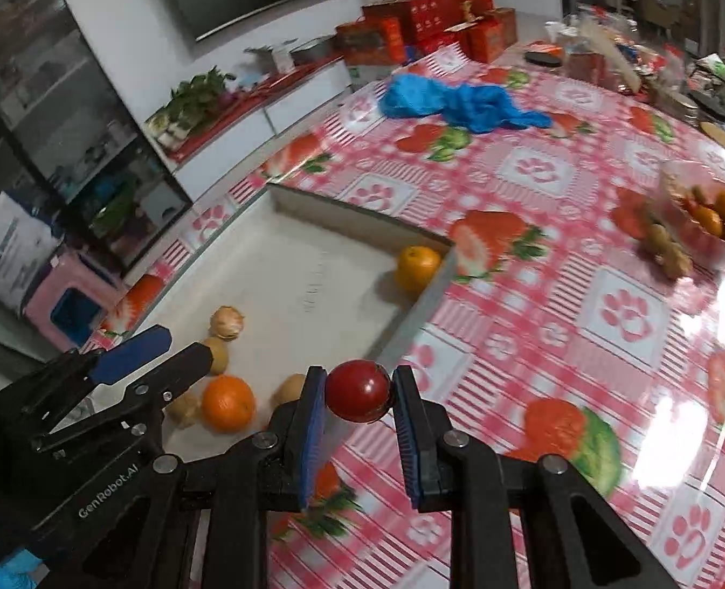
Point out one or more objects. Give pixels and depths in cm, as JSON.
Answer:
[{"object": "red tomato", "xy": [358, 392], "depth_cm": 10.8}, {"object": "tabletop", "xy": [607, 314], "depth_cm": 19.2}]

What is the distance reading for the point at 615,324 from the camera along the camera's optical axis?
0.186 metres

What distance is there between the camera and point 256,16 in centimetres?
130.6

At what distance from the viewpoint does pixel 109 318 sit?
0.270 metres

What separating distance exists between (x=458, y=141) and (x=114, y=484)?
1.343 feet

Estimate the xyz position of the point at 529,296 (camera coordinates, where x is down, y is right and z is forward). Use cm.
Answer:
(0.2, 12.0, 21.8)

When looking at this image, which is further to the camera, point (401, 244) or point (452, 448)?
point (401, 244)

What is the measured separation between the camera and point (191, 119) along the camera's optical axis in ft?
4.324

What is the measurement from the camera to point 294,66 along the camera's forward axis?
5.064 feet

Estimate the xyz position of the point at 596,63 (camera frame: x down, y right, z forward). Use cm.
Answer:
(-48.4, 49.5, 43.3)

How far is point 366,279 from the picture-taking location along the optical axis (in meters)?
0.258

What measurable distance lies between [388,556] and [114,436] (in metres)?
0.157

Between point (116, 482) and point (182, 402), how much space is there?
0.466 feet

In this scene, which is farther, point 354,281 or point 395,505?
point 354,281

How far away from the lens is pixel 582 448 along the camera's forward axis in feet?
0.498

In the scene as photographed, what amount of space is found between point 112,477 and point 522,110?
516 millimetres

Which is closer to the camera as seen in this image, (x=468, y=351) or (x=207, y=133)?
(x=468, y=351)

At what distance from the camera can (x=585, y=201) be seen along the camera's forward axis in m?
0.252
